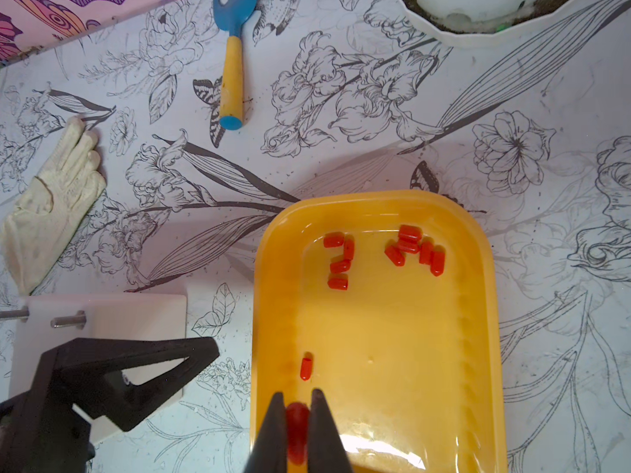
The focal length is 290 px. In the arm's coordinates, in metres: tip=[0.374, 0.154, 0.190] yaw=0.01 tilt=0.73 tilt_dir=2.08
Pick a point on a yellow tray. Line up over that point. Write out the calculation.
Yellow tray: at (400, 338)
Spot straight below the gripper: (375, 336)
Offset right in the picture: about 0.020 m
Offset up in the picture: about 0.000 m
Picture right, in the arm's axes = (cos(yaw), sin(yaw)) = (cos(0.01), sin(0.01)) = (1.000, 0.010)
Picture up, in the arm's axes = (-sin(yaw), cos(yaw)) = (-0.010, 1.000)
Move = offset right * picture right + offset up * picture up = 0.020 * (1.000, 0.010) + 0.000 * (-0.010, 1.000) = (0.020, 0.000) m
Target = tip + move = (0.374, 0.154) + (0.020, 0.000) = (0.394, 0.154) m
Length of the move = sqrt(0.020^2 + 0.000^2) = 0.02000 m
Lined up already (within 0.02 m)? 0.02000 >= 0.02, so no
